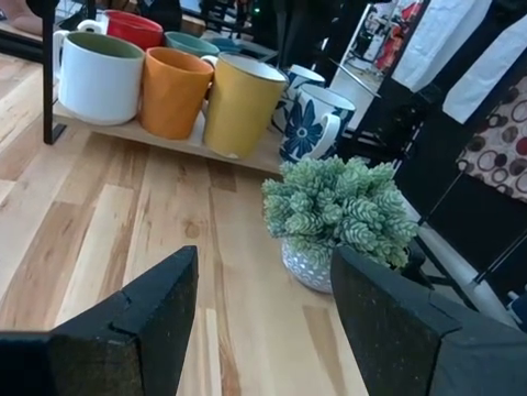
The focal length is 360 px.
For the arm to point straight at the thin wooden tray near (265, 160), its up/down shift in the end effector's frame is 7 cm down.
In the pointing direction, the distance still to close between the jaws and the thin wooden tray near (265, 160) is 42 cm.
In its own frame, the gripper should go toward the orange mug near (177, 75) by 8 cm left and 5 cm up.
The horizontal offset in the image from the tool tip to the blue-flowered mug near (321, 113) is 10 cm right.
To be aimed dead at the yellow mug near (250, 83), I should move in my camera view up.
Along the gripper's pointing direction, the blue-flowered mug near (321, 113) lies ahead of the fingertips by 39 cm.
